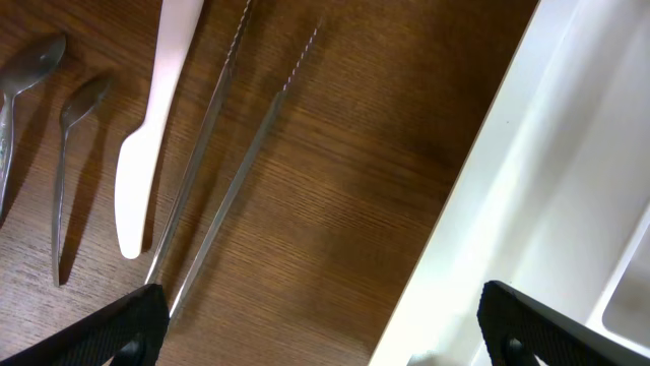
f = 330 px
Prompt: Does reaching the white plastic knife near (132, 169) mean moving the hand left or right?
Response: It's left for the white plastic knife near (132, 169).

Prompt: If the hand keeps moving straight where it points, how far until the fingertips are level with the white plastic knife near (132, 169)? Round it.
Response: 0.11 m or so.

